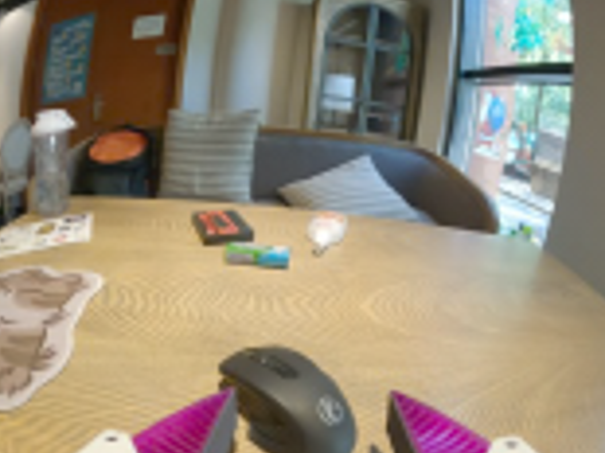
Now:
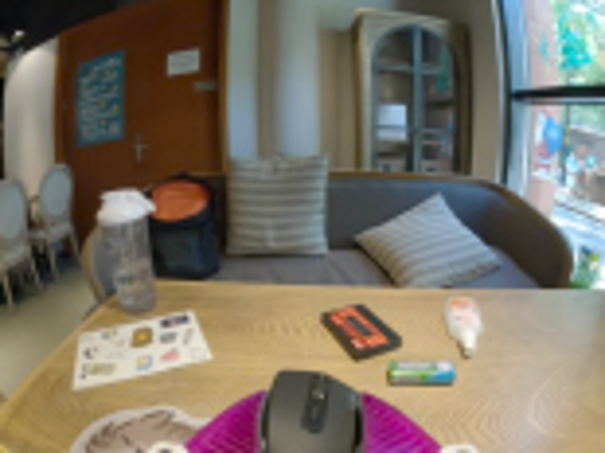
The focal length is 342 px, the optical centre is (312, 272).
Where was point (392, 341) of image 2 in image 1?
[243, 233]
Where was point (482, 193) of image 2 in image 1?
[412, 158]
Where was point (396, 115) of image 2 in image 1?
[343, 86]
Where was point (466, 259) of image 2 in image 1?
[382, 213]
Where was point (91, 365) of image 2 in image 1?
[2, 246]
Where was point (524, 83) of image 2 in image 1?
[475, 64]
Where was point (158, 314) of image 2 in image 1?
[64, 215]
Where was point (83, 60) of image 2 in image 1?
[58, 21]
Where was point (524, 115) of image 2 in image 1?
[472, 94]
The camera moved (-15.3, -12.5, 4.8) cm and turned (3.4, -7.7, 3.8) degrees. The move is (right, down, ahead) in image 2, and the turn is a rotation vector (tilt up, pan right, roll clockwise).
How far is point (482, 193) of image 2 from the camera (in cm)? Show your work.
Match in image 1: (412, 158)
Lens distortion: too large to triangulate
Depth by eye ≈ 146.8 cm
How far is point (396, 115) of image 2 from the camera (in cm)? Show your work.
Match in image 1: (343, 86)
Lens distortion: too large to triangulate
Depth by eye ≈ 222.2 cm
